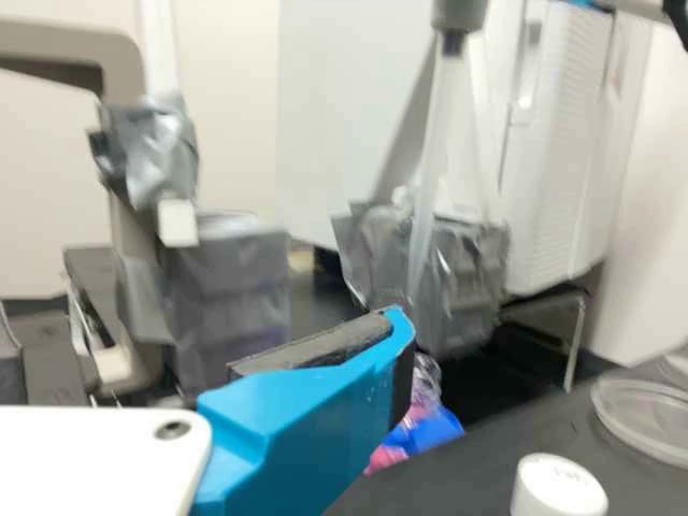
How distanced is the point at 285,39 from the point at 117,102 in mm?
436

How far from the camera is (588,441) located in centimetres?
31.6

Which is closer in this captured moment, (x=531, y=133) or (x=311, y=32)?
(x=531, y=133)

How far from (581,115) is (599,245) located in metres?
0.248

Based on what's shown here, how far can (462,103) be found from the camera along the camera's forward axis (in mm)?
434

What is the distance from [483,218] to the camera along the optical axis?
1.424 feet

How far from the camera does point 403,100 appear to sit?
1.718ft

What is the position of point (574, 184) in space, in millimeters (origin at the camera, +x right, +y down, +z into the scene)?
(254, -82, 522)

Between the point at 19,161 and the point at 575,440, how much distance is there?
899 millimetres

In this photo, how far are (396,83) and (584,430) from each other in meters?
0.389

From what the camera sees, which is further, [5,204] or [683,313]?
[5,204]

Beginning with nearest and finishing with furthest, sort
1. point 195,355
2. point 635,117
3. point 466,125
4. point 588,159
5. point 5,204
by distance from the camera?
1. point 195,355
2. point 466,125
3. point 588,159
4. point 635,117
5. point 5,204

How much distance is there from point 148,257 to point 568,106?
0.405 meters

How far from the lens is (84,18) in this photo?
76.5 cm

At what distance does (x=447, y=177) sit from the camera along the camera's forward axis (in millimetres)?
461

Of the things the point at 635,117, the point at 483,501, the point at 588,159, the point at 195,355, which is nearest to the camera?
the point at 483,501

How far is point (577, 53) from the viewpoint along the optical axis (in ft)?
1.482

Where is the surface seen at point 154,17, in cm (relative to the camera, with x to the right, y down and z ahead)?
(-11.6, -14.8, 29.1)

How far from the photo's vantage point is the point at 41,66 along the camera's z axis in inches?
10.52

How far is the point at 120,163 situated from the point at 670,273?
2.363ft

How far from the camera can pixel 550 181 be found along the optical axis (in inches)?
18.57

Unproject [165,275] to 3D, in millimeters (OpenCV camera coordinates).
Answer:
(-120, 11, 315)

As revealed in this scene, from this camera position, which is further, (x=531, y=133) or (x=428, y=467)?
(x=531, y=133)
